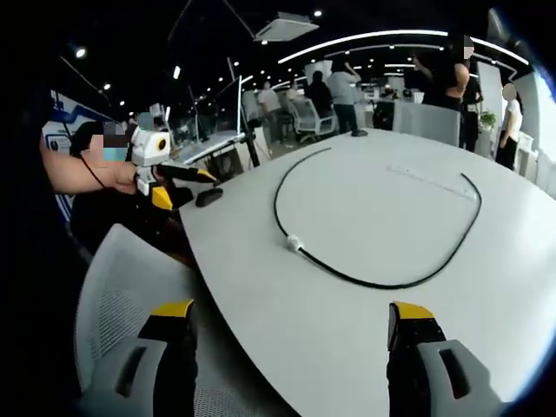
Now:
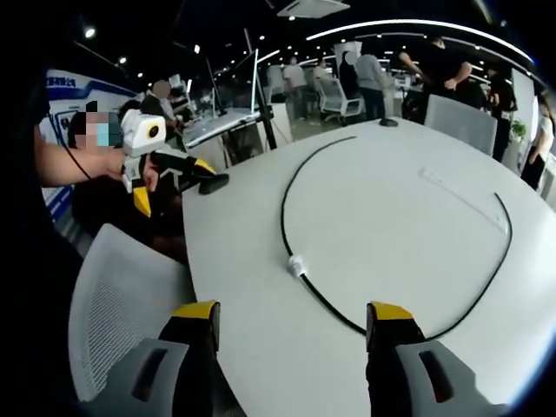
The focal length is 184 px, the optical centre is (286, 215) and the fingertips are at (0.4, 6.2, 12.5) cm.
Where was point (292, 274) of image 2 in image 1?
[291, 250]
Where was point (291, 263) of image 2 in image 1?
[289, 241]
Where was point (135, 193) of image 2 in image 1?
[155, 191]
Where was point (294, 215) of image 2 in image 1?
[286, 211]
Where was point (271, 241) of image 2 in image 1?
[268, 230]
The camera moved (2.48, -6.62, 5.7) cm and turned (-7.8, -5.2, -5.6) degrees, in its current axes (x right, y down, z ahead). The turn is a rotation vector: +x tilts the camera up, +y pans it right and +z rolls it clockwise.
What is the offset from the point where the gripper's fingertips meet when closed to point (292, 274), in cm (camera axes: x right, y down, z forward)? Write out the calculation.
In image 1: (291, 250)
Lens distortion: small
Without the rotation = (291, 250) rotated by (7.8, 5.2, 5.6) degrees = (305, 226)
Shift in y = 226 - 274 = -48 px
Pixels from centre = 226 - 215 = 11 px
Depth = (focal length × move down - pixels from centre × move ahead) / shift = (184 × (-6.62) - 11 × 5.7) / (-48) = (-1218.08 - 62.7) / (-48) = -1280.78 / (-48) = 26.7 cm
Right of the camera ≈ 0.9 cm
Down from the camera ≈ 8.9 cm
From the fingertips = (right, down, depth) - fingertips = (0.9, 8.9, 26.7) - (0.4, 6.2, 12.5) = (0.5, 2.7, 14.2) cm
Would the fingertips close on that exact spot? no
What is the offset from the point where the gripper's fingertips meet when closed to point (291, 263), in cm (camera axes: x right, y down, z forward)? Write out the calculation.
In image 1: (289, 241)
Lens distortion: small
Without the rotation = (289, 241) rotated by (7.8, 5.2, 5.6) degrees = (304, 217)
Shift in y = 217 - 263 = -46 px
Pixels from centre = 217 - 215 = 2 px
Depth = (focal length × move down - pixels from centre × move ahead) / shift = (184 × (-6.62) - 2 × 5.7) / (-46) = (-1218.08 - 11.4) / (-46) = -1229.48 / (-46) = 26.7 cm
Right of the camera ≈ 0.8 cm
Down from the camera ≈ 7.1 cm
From the fingertips = (right, down, depth) - fingertips = (0.8, 7.1, 26.7) - (0.4, 6.2, 12.5) = (0.4, 0.9, 14.2) cm
Would the fingertips close on that exact spot? no
